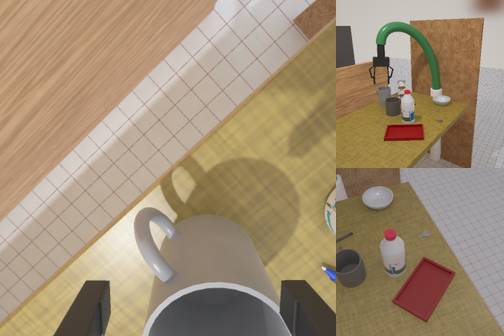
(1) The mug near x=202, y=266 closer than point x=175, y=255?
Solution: yes
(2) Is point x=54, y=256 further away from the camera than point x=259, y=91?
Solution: yes
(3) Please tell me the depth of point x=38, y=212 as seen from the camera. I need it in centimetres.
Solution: approximately 95.1 cm
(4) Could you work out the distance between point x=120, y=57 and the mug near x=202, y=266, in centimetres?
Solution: approximately 43.9 cm
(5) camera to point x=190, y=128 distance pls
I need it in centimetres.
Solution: approximately 88.1 cm
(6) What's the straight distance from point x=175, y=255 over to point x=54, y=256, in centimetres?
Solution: approximately 86.0 cm
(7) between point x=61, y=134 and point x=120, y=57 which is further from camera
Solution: point x=61, y=134
